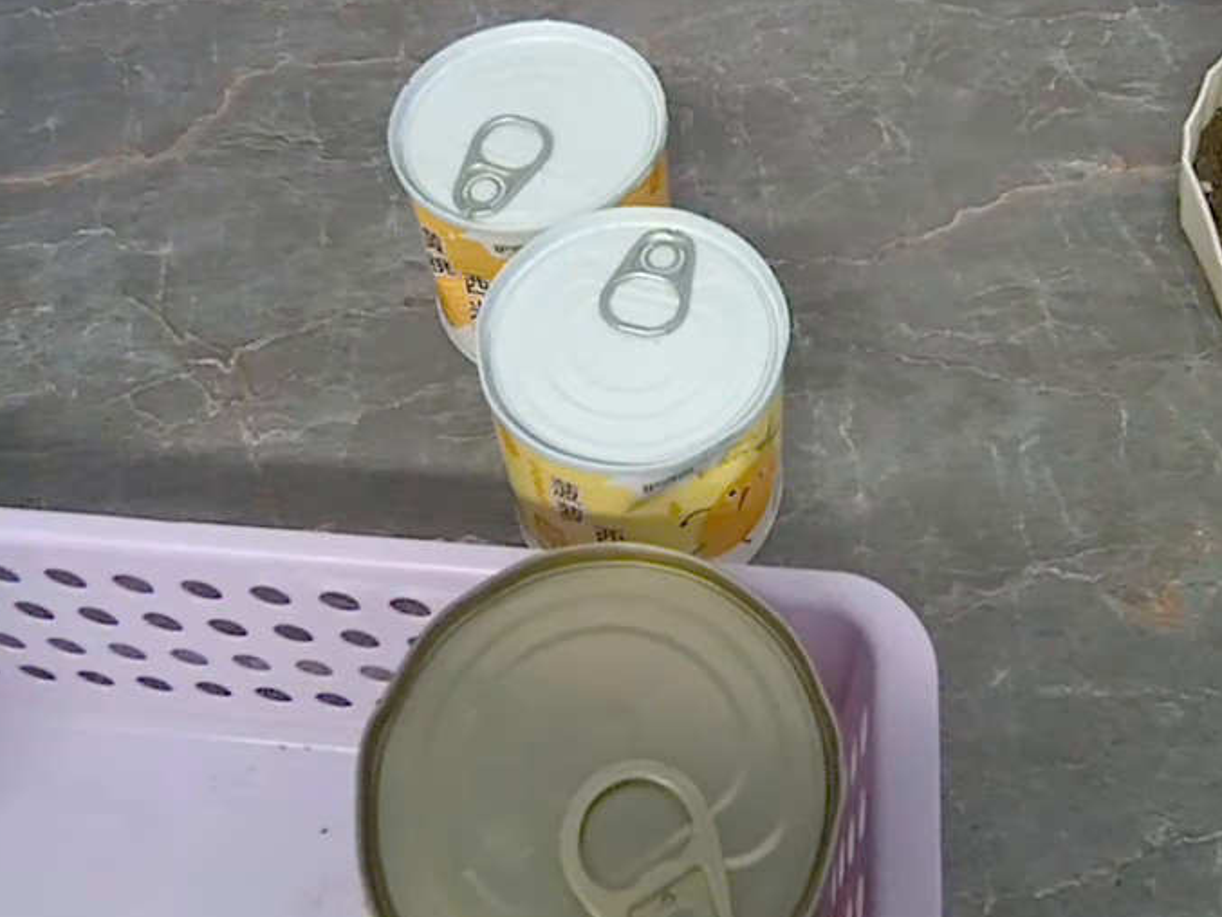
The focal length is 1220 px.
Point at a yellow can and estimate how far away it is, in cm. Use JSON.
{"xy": [639, 318], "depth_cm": 29.2}
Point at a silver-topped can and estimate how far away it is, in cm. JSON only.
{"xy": [603, 786], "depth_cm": 18.2}
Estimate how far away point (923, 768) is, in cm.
20.9
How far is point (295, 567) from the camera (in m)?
0.245
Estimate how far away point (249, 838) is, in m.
0.291
